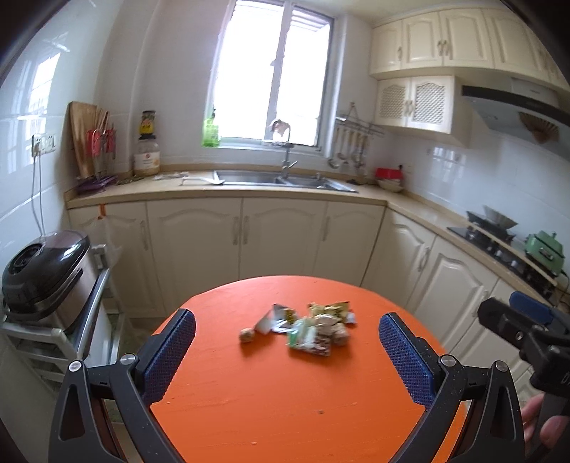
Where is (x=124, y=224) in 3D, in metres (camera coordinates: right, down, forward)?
(-0.899, -0.098, 1.028)

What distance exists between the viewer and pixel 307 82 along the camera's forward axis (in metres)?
1.68

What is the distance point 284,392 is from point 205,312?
22.4 centimetres

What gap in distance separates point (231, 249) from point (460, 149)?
6.114 feet

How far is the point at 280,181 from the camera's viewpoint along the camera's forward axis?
59.10 inches

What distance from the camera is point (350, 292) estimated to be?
554 millimetres

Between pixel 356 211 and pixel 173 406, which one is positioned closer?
pixel 173 406

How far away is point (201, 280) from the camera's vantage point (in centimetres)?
136.9

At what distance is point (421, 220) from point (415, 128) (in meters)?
0.79

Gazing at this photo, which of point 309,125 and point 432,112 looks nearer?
point 432,112

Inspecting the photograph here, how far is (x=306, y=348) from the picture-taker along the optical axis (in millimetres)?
374

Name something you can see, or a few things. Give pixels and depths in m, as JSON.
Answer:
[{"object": "round orange worktop", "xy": [285, 410], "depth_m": 0.267}]

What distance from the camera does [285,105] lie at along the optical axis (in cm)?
172.5

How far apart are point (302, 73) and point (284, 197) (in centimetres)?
129.1

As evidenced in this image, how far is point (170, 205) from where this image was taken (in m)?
1.10

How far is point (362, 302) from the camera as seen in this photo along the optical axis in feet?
1.71

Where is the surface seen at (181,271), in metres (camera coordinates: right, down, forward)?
(-0.641, 0.183, 1.290)
